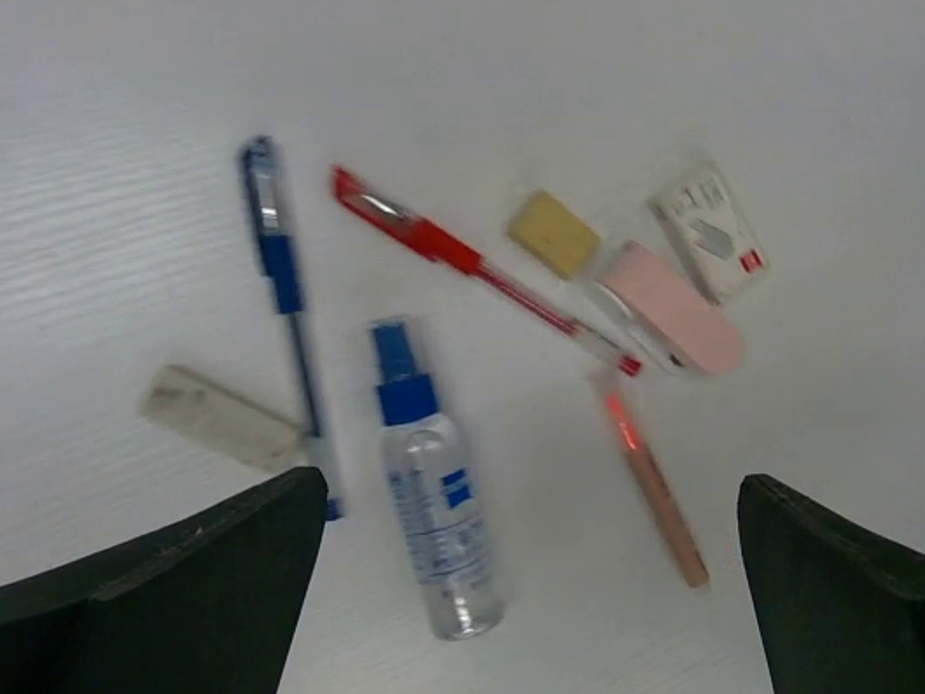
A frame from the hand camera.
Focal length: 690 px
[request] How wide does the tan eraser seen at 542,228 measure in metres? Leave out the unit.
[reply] 0.022
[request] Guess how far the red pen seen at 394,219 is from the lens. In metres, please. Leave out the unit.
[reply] 0.265
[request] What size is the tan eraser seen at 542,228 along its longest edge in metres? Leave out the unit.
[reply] 0.034
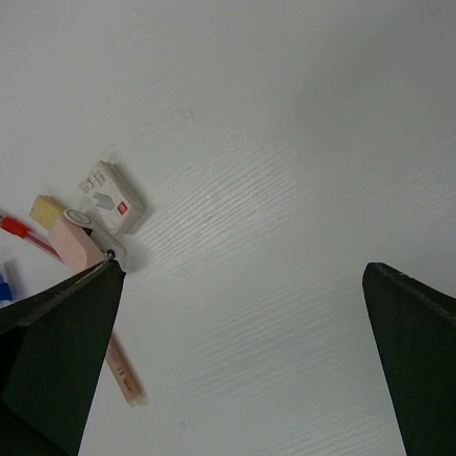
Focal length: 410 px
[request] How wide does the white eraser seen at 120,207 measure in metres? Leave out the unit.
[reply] 0.032
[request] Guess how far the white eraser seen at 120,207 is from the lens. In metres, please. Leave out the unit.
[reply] 0.320
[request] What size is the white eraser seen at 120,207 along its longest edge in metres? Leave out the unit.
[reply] 0.056
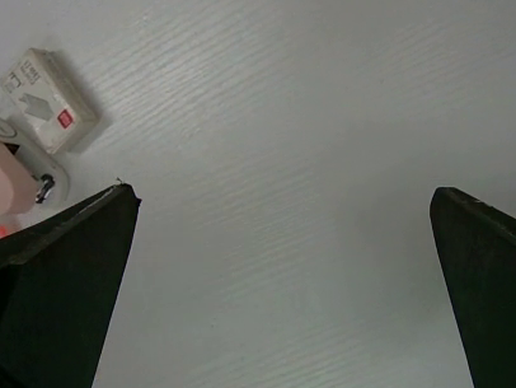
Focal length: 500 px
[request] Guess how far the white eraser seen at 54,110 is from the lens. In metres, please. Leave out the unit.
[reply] 0.275
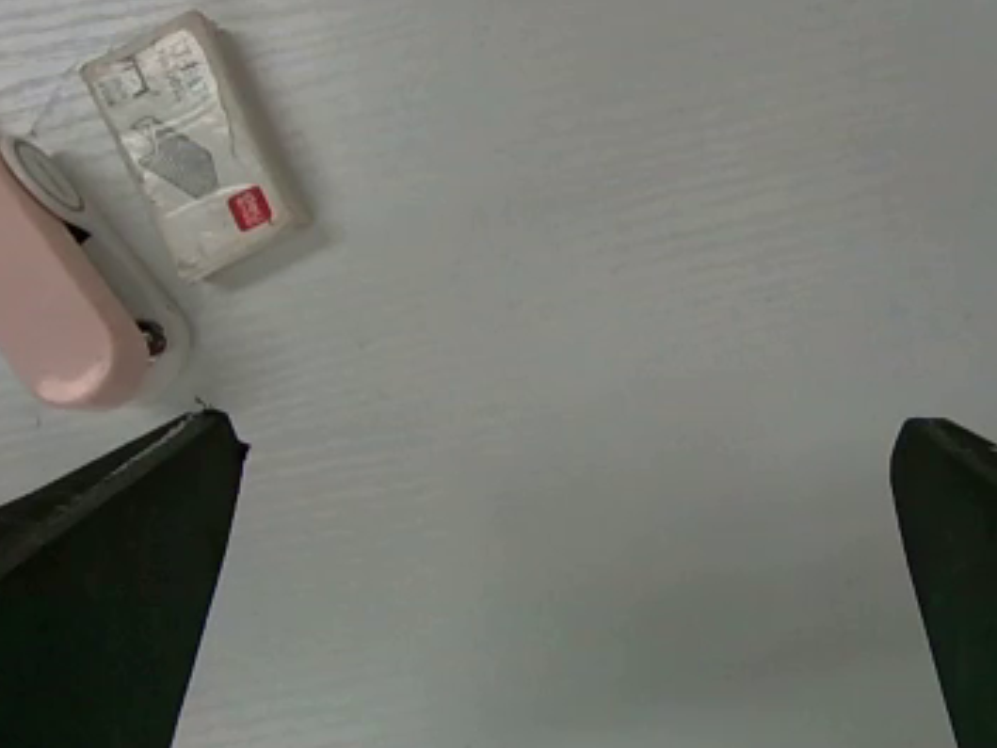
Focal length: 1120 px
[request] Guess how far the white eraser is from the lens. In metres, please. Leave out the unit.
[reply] 0.248
